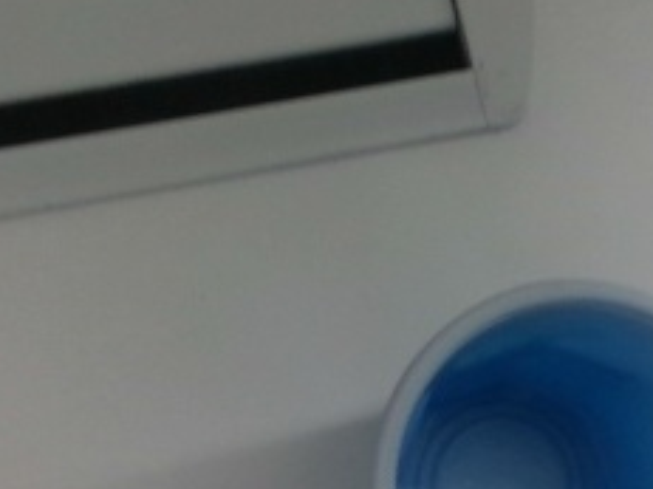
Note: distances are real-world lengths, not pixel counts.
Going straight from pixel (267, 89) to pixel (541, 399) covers 9.6 centimetres.
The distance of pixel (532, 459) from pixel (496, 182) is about 6.5 centimetres.
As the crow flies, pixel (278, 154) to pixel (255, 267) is 2.7 centimetres.
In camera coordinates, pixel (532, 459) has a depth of 28.1 centimetres.
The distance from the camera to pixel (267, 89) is 30.0 centimetres.
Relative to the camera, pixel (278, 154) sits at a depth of 29.8 centimetres.
